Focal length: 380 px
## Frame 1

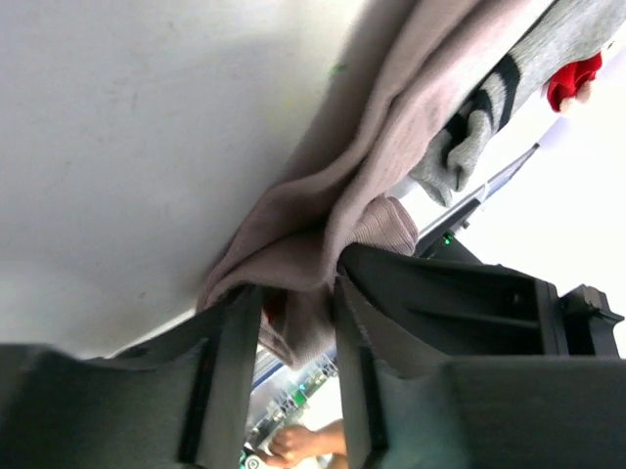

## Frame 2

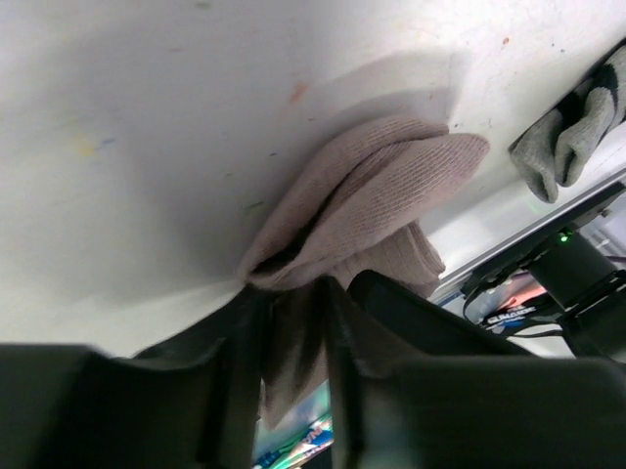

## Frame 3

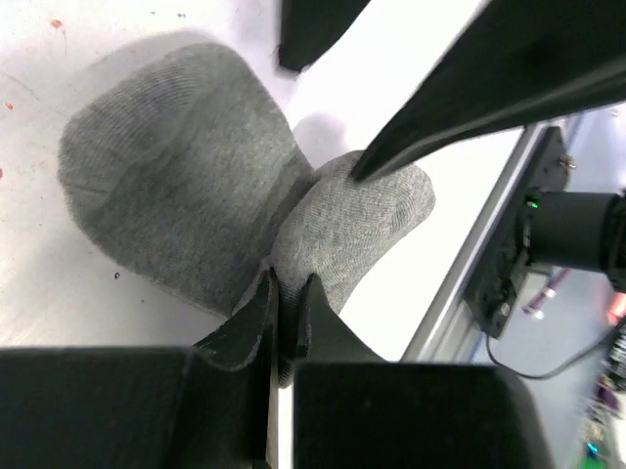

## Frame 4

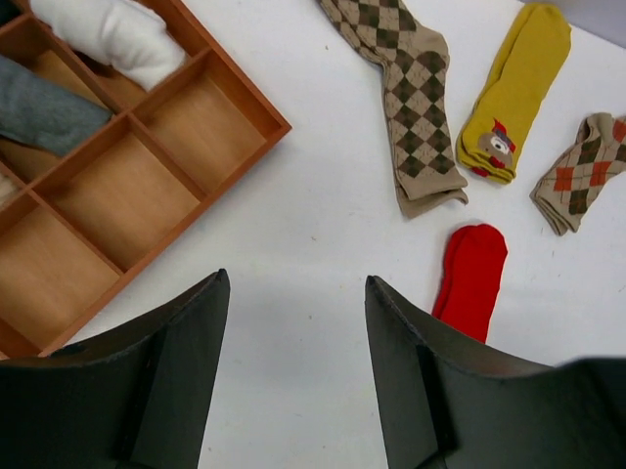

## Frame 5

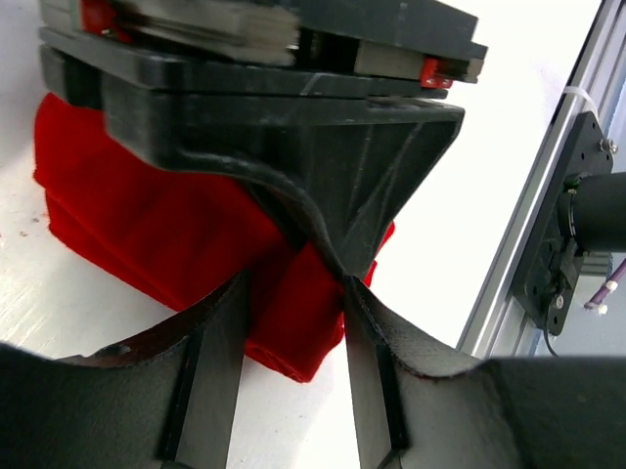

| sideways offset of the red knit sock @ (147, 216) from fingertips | Left by 52mm. |
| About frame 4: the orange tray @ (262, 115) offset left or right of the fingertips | Left by 38mm. |
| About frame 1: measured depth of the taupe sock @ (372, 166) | 123mm. |
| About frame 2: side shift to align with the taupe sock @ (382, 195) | Right by 26mm. |
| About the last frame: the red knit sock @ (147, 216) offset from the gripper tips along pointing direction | 9mm. |
